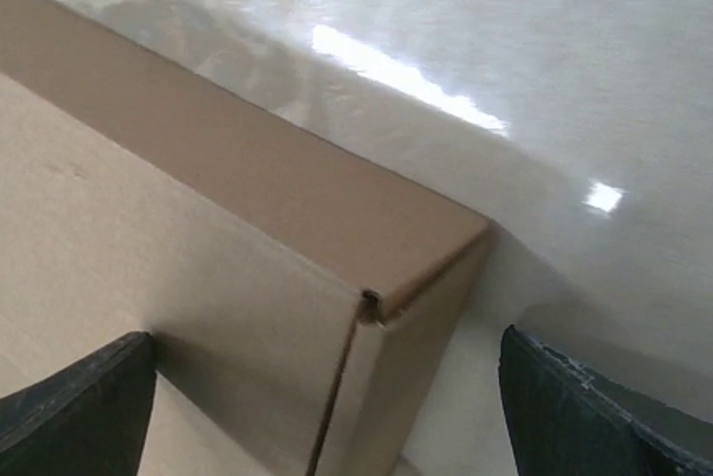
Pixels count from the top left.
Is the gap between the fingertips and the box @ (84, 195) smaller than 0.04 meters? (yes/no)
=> No
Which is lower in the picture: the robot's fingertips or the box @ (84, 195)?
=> The robot's fingertips
